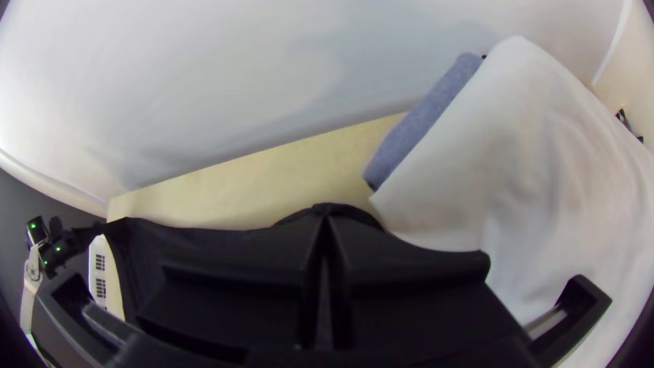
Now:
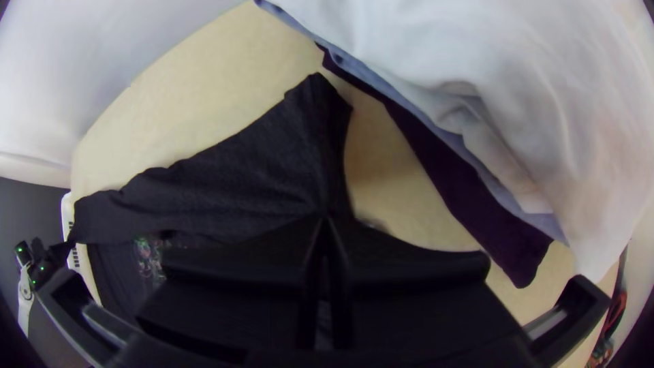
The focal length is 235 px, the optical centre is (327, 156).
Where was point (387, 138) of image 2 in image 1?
hidden
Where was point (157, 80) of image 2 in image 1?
[222, 189]
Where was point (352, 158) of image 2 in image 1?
hidden
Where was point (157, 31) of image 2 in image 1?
[215, 121]
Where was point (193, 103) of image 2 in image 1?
hidden
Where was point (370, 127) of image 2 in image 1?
hidden
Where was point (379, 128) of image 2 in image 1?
hidden
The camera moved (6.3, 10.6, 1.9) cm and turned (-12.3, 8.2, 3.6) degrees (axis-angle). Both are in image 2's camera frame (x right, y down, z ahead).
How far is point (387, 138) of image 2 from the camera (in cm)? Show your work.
Same point in image 1: hidden, so can't triangulate
Estimated depth ≈ 16.4 cm
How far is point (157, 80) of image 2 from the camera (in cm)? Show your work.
Same point in image 1: (222, 189)
Lens distortion: too large to triangulate
Estimated depth ≈ 26.3 cm
